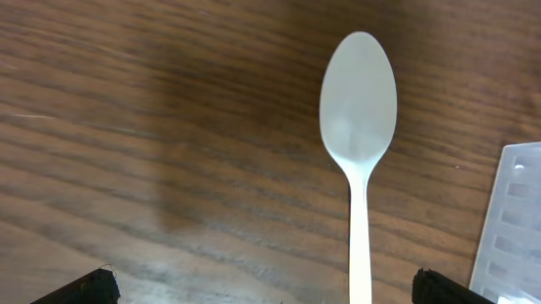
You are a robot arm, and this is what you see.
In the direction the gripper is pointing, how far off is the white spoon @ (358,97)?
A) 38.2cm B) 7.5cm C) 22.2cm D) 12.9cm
B) 7.5cm
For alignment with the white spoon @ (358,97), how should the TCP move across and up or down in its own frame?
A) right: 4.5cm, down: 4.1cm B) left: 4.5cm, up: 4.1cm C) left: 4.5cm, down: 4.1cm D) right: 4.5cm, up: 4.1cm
D) right: 4.5cm, up: 4.1cm
